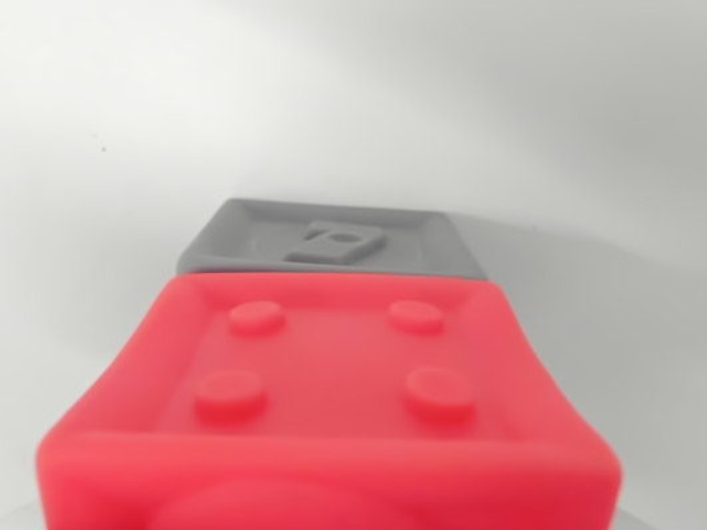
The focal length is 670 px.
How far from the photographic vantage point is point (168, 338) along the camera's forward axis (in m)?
0.085

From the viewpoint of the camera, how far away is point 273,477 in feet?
0.214

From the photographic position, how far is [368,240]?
0.458 feet

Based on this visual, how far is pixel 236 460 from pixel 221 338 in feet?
0.082

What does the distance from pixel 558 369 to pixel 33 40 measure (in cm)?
15.0

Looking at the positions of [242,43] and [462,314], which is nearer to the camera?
[462,314]

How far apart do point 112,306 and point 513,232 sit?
10.3cm

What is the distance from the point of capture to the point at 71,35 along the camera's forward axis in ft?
0.505

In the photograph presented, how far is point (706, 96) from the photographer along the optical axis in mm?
159

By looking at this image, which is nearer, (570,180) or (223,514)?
(223,514)

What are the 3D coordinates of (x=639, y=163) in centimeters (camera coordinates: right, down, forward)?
(6.8, -2.4, 16.3)

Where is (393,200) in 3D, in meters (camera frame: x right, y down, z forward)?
(0.010, -0.016, 0.165)

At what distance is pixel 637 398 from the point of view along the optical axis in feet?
0.589

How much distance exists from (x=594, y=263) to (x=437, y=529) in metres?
0.117

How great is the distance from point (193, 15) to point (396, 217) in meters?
0.065

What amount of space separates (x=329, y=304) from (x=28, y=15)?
10.8 cm

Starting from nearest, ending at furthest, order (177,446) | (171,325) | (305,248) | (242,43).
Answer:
(177,446)
(171,325)
(305,248)
(242,43)

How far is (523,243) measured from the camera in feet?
0.551

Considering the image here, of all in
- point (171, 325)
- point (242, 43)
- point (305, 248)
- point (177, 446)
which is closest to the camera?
point (177, 446)

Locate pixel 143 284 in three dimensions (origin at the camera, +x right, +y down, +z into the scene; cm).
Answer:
(-5.3, 0.5, 17.0)

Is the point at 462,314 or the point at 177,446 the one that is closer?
the point at 177,446

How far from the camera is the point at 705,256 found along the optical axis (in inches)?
6.66

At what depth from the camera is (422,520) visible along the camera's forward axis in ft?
0.222
